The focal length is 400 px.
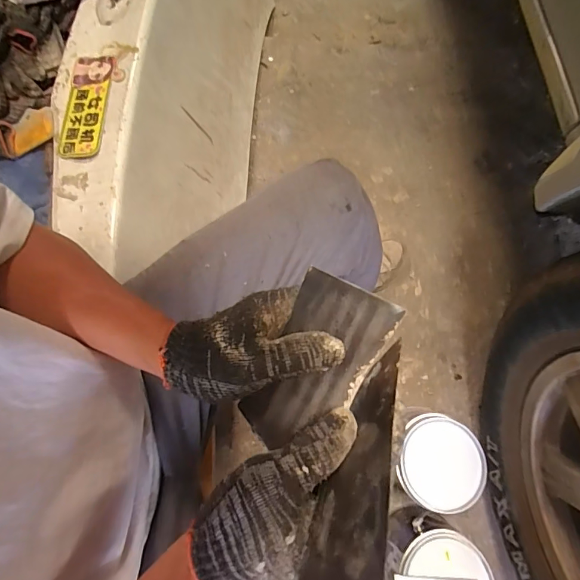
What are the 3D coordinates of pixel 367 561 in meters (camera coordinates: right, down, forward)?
(0.033, 0.115, 0.180)

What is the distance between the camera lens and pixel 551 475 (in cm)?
66.4

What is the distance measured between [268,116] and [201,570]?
0.965 metres

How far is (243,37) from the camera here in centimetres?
88.0

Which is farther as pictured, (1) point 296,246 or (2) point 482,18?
(2) point 482,18

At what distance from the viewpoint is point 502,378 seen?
74.0 cm

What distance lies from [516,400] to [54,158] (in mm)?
832

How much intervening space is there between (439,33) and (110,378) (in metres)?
1.190

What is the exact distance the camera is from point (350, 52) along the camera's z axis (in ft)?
3.359

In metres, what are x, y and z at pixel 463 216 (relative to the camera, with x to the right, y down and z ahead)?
(0.417, -0.181, 0.937)

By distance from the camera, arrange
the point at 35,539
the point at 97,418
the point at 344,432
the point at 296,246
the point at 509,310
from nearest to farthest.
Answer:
the point at 344,432, the point at 35,539, the point at 97,418, the point at 296,246, the point at 509,310

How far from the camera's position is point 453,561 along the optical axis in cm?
66.1

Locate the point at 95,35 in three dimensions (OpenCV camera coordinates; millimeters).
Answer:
(-296, -389, 574)

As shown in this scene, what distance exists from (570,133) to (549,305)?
25.7 centimetres

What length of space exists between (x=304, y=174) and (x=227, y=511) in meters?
0.325

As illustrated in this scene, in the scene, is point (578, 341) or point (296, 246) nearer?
point (296, 246)

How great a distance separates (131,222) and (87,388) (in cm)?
30.7

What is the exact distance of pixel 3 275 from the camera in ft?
1.042

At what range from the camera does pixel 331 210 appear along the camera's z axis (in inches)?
16.90

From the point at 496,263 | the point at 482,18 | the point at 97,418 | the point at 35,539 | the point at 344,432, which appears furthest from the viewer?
the point at 482,18

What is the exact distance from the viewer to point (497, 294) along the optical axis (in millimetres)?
873

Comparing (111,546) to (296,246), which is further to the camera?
(296,246)

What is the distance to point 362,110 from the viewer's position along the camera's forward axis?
99.4 cm
